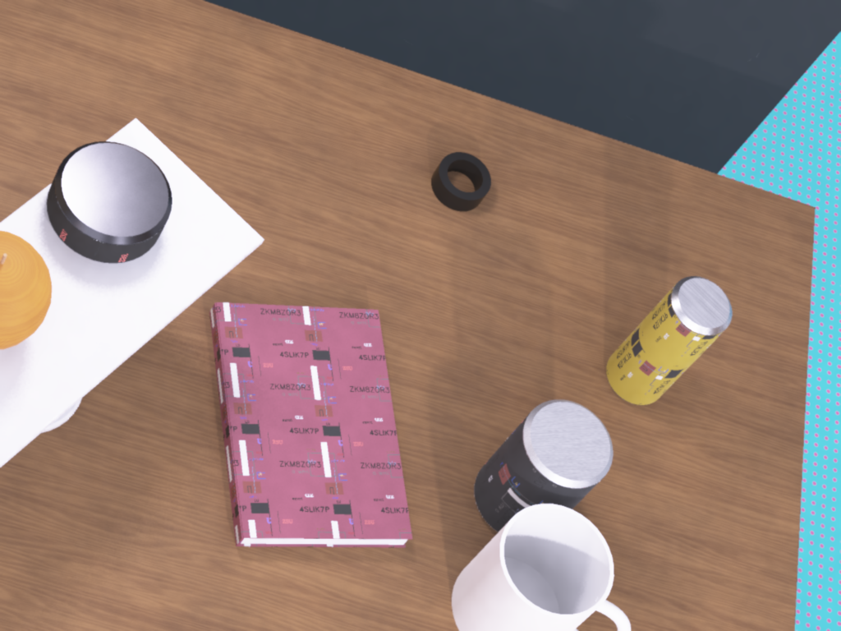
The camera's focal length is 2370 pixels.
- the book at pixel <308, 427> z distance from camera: 1.8m
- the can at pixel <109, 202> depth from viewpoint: 1.7m
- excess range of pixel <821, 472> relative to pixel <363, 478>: 1.0m
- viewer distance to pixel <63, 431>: 1.8m
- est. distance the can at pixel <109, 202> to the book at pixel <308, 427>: 0.3m
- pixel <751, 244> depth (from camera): 2.1m
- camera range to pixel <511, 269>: 2.0m
